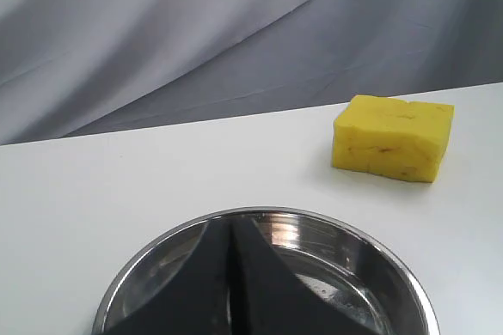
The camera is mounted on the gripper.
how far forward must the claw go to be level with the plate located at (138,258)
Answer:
204 millimeters.
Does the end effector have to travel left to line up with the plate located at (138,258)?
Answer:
Yes.
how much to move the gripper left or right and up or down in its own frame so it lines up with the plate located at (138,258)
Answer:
Left: 76 millimeters; down: 137 millimeters.
